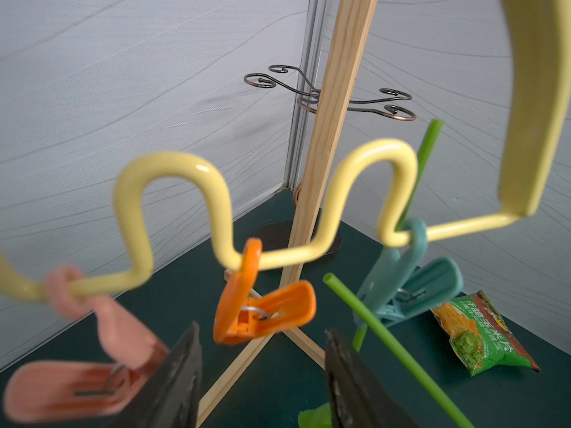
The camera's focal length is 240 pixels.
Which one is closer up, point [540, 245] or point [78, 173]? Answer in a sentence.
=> Comparing point [540, 245] with point [78, 173], the nearer to the camera is point [78, 173].
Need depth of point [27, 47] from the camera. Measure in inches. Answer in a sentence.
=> The camera sees point [27, 47] at a depth of 8.2 inches.
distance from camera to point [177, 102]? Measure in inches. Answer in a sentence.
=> Point [177, 102] sits 14.1 inches from the camera.
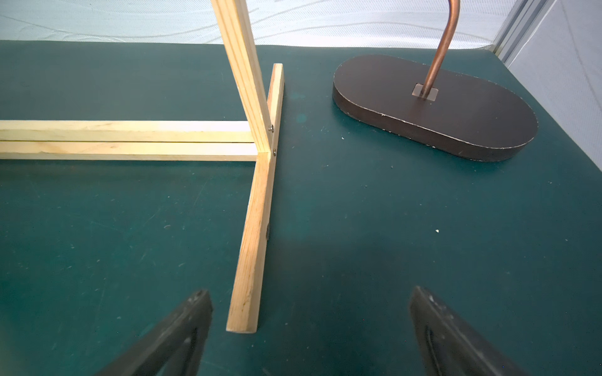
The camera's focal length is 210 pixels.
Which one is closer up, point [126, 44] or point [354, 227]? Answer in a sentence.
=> Comparing point [126, 44] with point [354, 227], the nearer to the camera is point [354, 227].
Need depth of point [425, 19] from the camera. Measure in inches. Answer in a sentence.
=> The camera sees point [425, 19] at a depth of 13.0 inches.
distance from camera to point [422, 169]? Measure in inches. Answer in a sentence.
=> Point [422, 169] sits 8.3 inches from the camera.
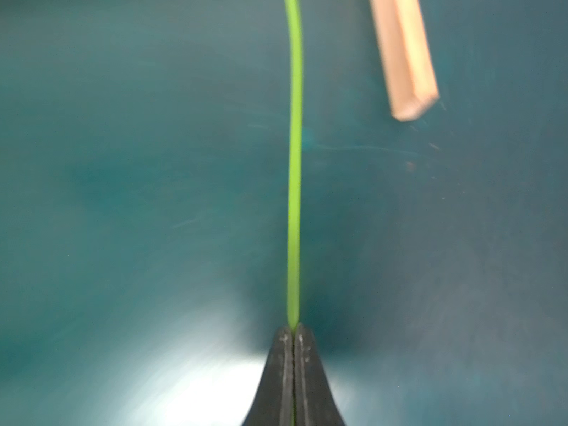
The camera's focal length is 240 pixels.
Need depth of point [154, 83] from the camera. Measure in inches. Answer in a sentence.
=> The camera sees point [154, 83] at a depth of 6.0 inches.
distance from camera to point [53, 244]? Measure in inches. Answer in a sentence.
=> Point [53, 244] sits 5.6 inches from the camera.
